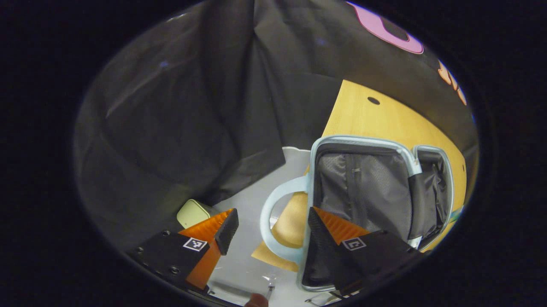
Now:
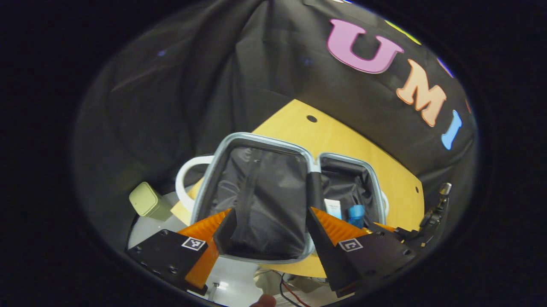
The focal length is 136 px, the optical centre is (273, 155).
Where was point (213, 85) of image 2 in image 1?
[244, 77]
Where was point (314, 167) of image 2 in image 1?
[416, 168]
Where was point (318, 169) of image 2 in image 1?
[419, 170]
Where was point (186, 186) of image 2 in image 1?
[238, 193]
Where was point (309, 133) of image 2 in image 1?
[381, 119]
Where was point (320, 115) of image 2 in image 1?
[377, 95]
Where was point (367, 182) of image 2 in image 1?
[443, 170]
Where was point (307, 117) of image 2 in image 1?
[369, 99]
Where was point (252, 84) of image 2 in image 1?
[290, 69]
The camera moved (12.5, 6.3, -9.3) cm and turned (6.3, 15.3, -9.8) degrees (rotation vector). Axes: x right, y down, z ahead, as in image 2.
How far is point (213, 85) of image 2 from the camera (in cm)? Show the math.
Same point in image 1: (244, 77)
Lens distortion: too large to triangulate
Depth by eye ≈ 56.5 cm
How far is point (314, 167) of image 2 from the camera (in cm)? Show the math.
Same point in image 1: (416, 168)
Lens distortion: too large to triangulate
Depth by eye ≈ 31.4 cm
